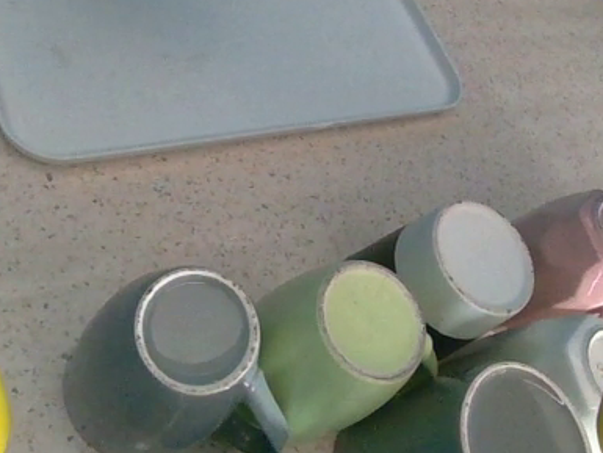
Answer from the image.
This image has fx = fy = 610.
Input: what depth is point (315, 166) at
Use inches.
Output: approximately 17.4in
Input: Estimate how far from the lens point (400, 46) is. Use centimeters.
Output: approximately 53.7cm
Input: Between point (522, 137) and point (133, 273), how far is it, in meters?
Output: approximately 0.381m
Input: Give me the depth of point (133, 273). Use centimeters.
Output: approximately 35.2cm
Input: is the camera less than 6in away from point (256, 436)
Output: no
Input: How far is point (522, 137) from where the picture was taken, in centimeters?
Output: approximately 56.0cm
